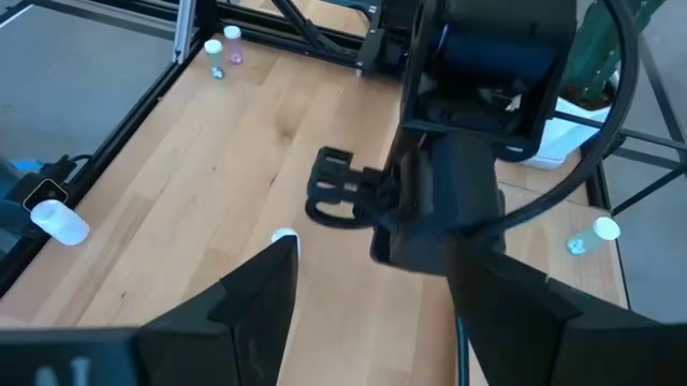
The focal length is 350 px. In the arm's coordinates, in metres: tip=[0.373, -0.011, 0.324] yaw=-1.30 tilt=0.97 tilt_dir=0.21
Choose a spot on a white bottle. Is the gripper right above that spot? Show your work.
White bottle: pixel (58, 220)
Going straight down, the gripper lands at: (322, 378)
Gap right in the picture ≈ -0.313 m
Gap up in the picture ≈ 0.147 m
Picture right, in the arm's axes = (cos(yaw), sin(yaw)) = (cos(-1.30), sin(-1.30)) = (0.267, -0.964)
Picture up, in the arm's axes = (-sin(yaw), cos(yaw)) = (0.964, 0.267)
Move = gap right × picture right + gap up × picture up = -0.313 × (0.267, -0.964) + 0.147 × (0.964, 0.267) = (0.058, 0.341) m
Goal = tip + move = (0.373, -0.011) + (0.058, 0.341) = (0.431, 0.330) m
Distance to move = √(0.058² + 0.341²) = 0.346 m
Lined up (within 0.02 m)? 0.346 ≥ 0.02, so no
